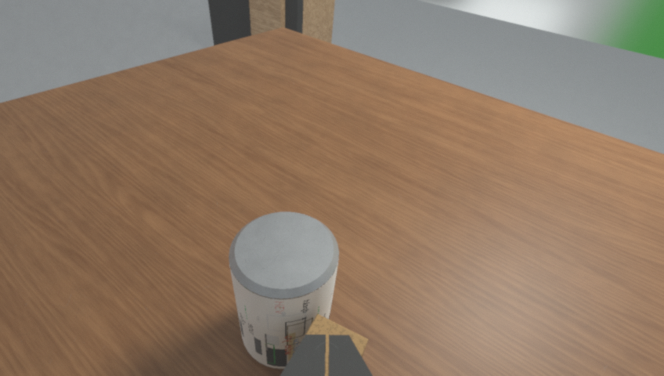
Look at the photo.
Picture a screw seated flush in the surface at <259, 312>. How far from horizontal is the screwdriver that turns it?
Approx. 0°
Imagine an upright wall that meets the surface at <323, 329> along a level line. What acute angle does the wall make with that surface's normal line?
Approx. 0°
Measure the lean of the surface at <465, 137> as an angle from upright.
Approx. 90°
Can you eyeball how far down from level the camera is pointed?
Approx. 40°
